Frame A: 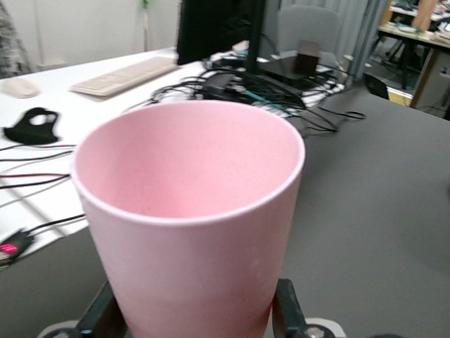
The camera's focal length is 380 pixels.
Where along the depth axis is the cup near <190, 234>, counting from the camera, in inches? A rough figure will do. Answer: 4 inches.
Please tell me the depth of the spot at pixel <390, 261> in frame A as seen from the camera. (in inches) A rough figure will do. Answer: 26 inches.
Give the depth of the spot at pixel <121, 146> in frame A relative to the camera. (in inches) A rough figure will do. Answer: 5 inches.
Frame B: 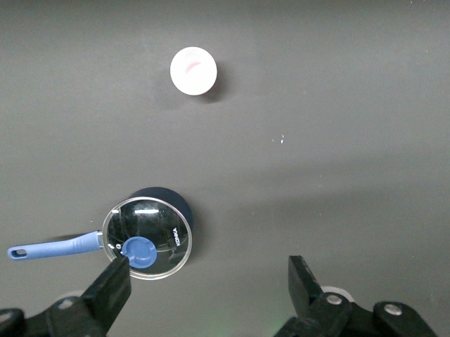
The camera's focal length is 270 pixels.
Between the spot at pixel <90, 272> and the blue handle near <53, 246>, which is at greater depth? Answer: The spot at pixel <90, 272>.
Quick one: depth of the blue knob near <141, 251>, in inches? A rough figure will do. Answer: 18 inches.
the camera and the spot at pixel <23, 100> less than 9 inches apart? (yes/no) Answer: No.
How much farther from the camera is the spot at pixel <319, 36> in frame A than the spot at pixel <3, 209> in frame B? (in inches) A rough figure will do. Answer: 67 inches.
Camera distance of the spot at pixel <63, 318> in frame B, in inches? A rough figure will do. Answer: 4 inches.
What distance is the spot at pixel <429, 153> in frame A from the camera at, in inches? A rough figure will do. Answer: 41 inches.
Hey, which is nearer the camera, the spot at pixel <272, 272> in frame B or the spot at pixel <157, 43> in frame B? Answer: The spot at pixel <157, 43> in frame B.
